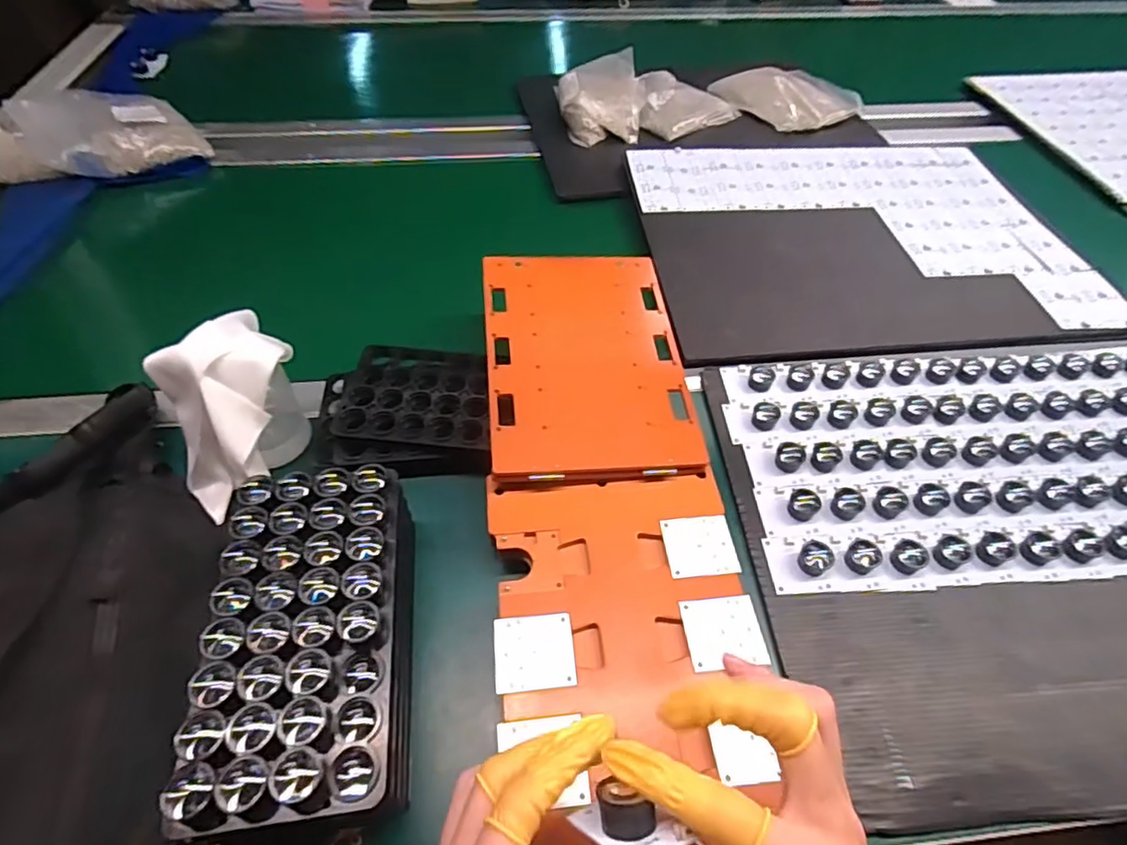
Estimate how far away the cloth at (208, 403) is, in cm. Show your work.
Edges: (159, 350), (223, 522)
Actual span ~ 13.4 cm
Span in pixels = sqrt((223 - 159)**2 + (522 - 350)**2) = 184 px
Focal length ~ 590 px
Depth = focal length * actual span / span in pixels = 590 * 13.4 / 184 = 43.0 cm
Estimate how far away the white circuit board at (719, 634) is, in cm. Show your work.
Edges: (685, 637), (761, 629)
Actual span ~ 4.8 cm
Span in pixels = sqrt((761 - 685)**2 + (637 - 629)**2) = 76 px
Depth = focal length * actual span / span in pixels = 590 * 4.8 / 76 = 37.3 cm
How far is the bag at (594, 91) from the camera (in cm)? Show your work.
Edges: (626, 47), (627, 143)
Actual span ~ 13.7 cm
Span in pixels = sqrt((627 - 626)**2 + (143 - 47)**2) = 96 px
Depth = focal length * actual span / span in pixels = 590 * 13.7 / 96 = 84.2 cm
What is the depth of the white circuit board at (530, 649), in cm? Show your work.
Edges: (494, 653), (574, 653)
Actual span ~ 4.9 cm
Span in pixels = 574 - 494 = 80 px
Depth = focal length * actual span / span in pixels = 590 * 4.9 / 80 = 36.1 cm
